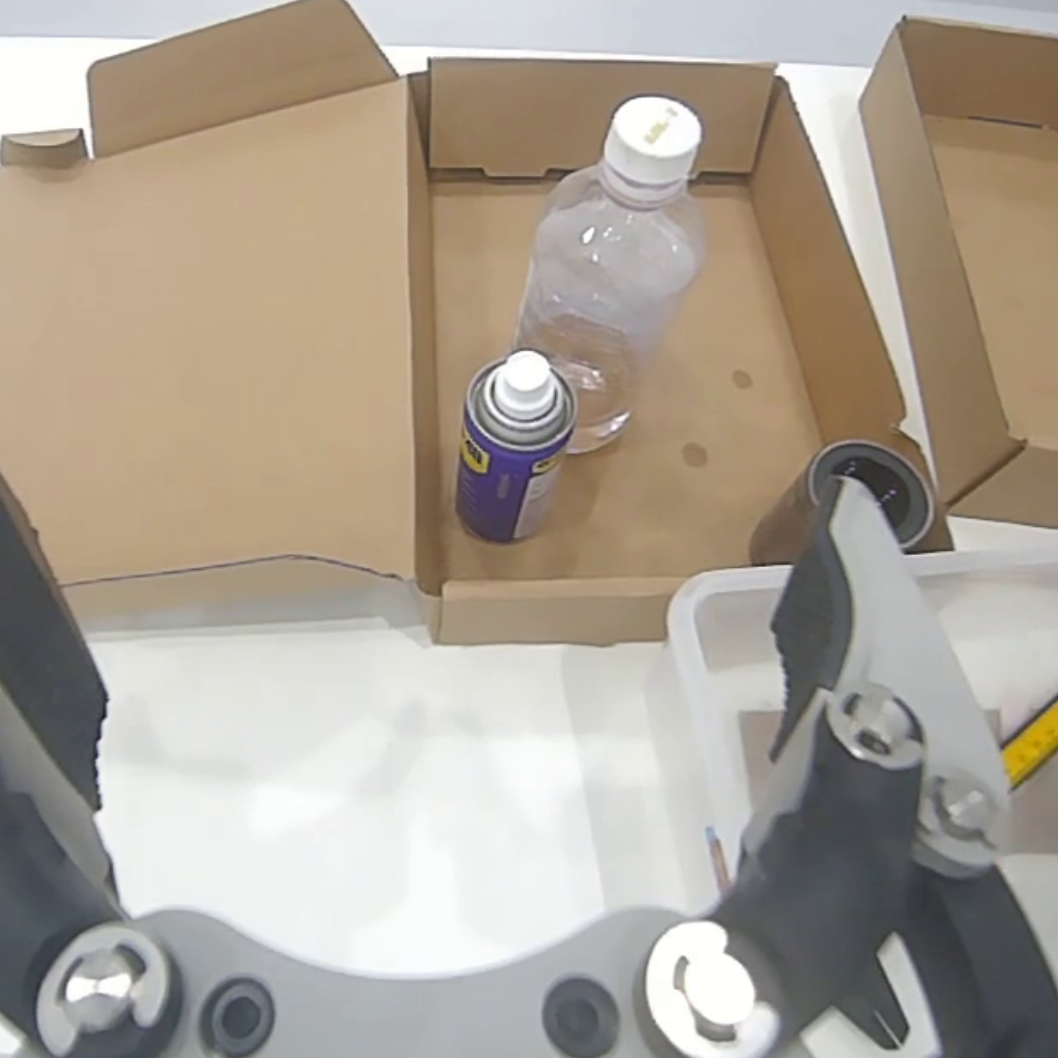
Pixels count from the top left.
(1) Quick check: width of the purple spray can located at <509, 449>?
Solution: Around 1.6 inches
